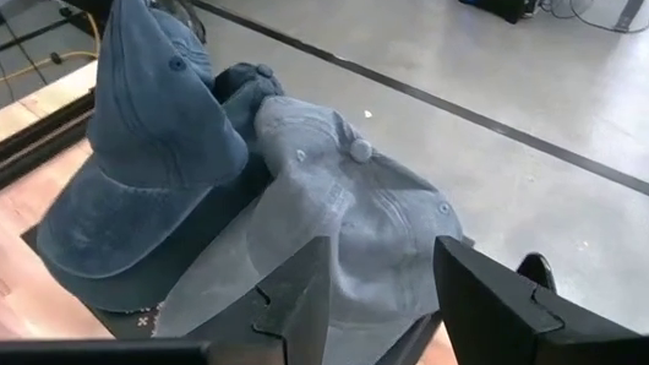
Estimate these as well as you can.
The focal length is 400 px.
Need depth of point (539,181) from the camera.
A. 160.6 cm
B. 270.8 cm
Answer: A
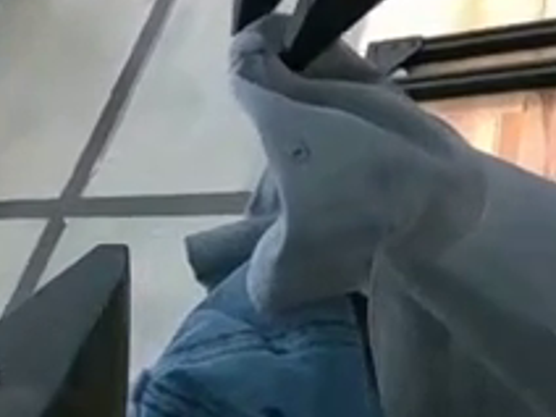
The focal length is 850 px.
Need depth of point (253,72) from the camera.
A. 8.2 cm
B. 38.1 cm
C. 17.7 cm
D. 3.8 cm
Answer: B
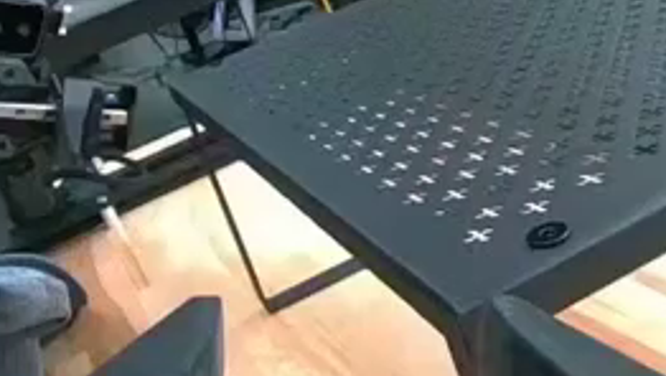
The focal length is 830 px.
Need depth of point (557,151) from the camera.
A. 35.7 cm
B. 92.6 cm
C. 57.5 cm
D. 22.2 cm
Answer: D
